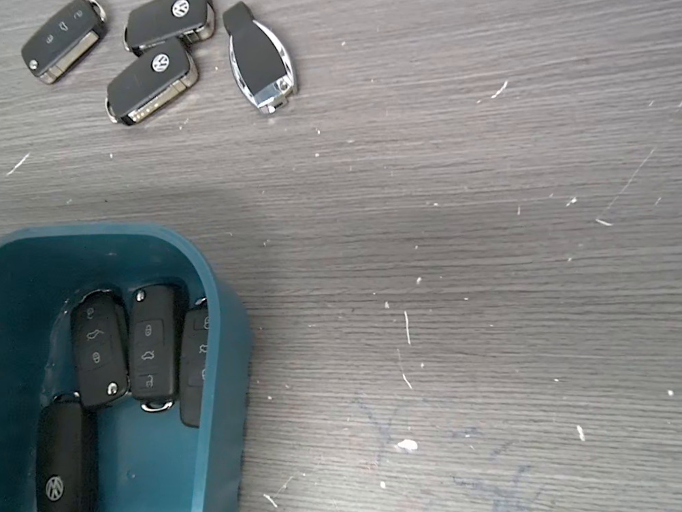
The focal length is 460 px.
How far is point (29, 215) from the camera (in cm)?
33.9
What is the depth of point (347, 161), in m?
0.276
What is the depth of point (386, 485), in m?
0.234
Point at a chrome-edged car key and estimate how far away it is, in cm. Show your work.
Position in the image: (257, 54)
Endpoints: (232, 69), (282, 44)
Apparent size = sqrt((282 - 232)**2 + (69 - 44)**2) = 56 px
Physical size ~ 3.5 cm
Depth = focal length * physical size / apparent size = 460 * 3.5 / 56 = 28.8 cm
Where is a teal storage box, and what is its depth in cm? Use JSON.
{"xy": [167, 466], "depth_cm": 26.5}
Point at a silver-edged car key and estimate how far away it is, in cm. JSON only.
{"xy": [175, 15], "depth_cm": 31.4}
